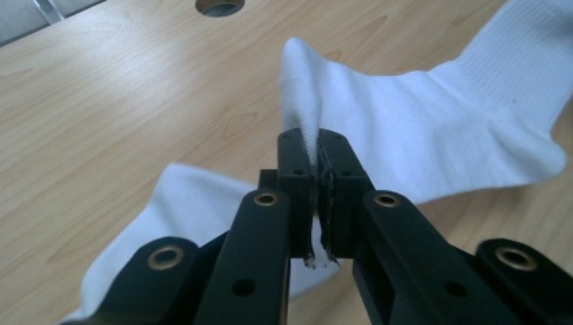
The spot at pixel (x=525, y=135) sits 17.4 cm from the camera.
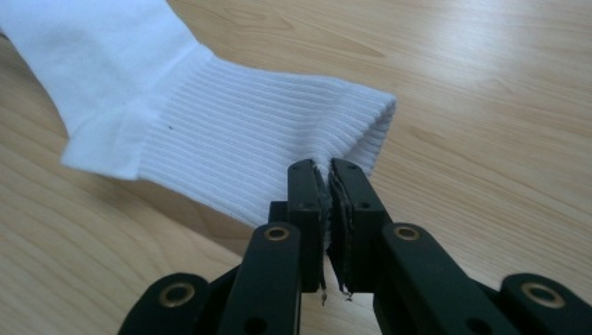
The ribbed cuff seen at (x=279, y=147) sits 12.7 cm from the camera.
